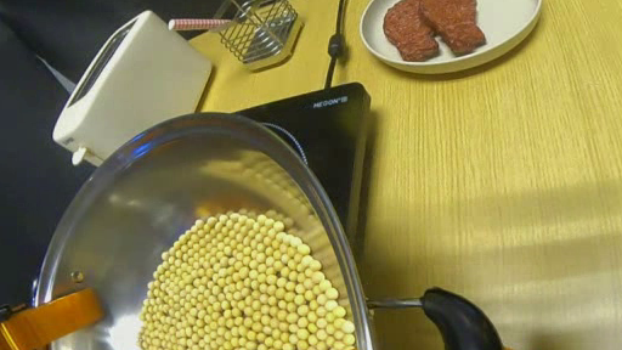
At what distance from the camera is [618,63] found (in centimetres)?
25.4

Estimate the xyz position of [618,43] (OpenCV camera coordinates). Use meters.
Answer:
(0.275, -0.149, 0.263)

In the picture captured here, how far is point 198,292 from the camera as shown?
0.803 feet

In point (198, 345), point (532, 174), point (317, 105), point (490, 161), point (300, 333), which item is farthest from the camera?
point (317, 105)

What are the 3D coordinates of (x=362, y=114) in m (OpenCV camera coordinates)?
(0.041, -0.056, 0.316)

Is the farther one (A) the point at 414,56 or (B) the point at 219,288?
(A) the point at 414,56

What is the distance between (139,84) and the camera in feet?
1.569

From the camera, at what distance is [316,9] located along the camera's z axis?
553mm

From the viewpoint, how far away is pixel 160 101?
0.509 meters

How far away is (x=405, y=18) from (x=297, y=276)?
13.31 inches

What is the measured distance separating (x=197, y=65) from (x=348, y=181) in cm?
39.9

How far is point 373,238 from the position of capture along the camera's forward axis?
308 millimetres

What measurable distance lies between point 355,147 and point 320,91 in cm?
8.7

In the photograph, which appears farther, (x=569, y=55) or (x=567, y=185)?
(x=569, y=55)

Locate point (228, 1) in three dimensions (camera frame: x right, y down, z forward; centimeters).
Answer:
(-13.5, -27.7, 51.1)

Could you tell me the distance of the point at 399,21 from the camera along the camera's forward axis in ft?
1.313

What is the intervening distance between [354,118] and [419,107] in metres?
0.077

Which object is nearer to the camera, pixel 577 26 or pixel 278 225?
pixel 278 225

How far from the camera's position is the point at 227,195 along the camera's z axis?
246mm

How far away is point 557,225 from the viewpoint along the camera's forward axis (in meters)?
0.229

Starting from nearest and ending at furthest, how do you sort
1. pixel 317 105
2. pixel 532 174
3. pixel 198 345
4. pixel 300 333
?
pixel 300 333, pixel 198 345, pixel 532 174, pixel 317 105

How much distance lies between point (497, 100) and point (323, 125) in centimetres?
15.4

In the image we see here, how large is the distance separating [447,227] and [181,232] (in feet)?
0.650
